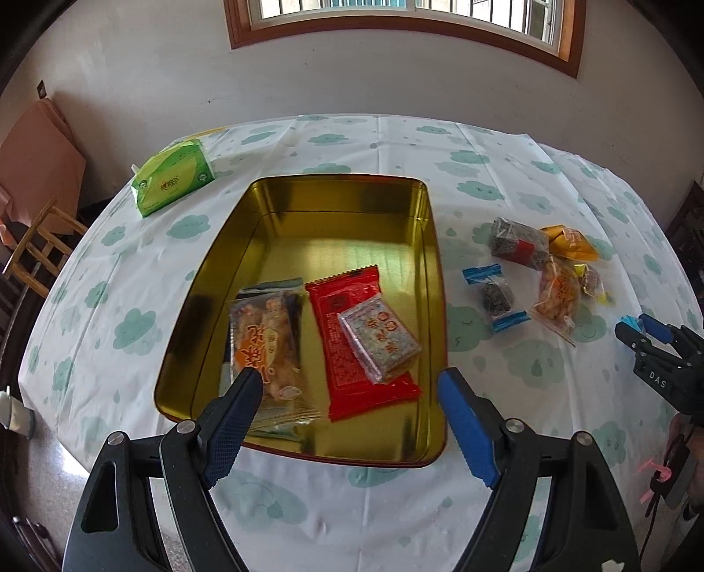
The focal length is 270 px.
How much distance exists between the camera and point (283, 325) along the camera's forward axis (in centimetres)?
17.6

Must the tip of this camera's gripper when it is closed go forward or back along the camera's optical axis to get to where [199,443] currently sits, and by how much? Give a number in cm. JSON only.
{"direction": "back", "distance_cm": 6.7}

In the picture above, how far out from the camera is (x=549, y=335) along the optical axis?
195 mm

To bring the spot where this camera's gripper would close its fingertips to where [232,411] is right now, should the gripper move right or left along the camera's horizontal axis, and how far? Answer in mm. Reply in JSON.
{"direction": "left", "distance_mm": 39}

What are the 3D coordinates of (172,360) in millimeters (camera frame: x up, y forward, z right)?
(-41, 150, -119)

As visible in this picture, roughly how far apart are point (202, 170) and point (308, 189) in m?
0.209

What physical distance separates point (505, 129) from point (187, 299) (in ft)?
4.510

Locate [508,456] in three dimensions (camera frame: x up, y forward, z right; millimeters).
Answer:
(-45, 59, 45)

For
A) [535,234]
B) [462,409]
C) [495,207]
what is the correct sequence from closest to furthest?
[462,409] → [535,234] → [495,207]

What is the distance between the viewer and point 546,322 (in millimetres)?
195

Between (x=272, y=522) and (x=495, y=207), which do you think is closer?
(x=272, y=522)

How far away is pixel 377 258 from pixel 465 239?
0.324ft

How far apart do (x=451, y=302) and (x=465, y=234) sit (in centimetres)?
9.2

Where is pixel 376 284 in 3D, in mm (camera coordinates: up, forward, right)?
(12, 217, 21)

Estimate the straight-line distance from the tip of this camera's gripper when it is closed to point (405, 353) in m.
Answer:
0.041

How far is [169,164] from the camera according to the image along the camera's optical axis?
0.304 m

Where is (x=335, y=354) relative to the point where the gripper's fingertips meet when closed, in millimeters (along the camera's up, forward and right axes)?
(-3, 52, -10)

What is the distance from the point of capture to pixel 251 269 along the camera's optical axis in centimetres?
24.6

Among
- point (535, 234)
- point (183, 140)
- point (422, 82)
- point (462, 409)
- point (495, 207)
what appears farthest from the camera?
point (422, 82)

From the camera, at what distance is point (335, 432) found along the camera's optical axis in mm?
166

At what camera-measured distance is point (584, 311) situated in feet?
0.669

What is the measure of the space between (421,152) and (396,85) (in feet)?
2.729

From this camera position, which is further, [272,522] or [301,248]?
[301,248]

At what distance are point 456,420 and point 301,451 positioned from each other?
0.114 metres

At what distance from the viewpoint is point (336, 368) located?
0.580 ft

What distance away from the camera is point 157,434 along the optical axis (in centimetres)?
16.0

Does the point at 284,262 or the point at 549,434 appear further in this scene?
the point at 284,262
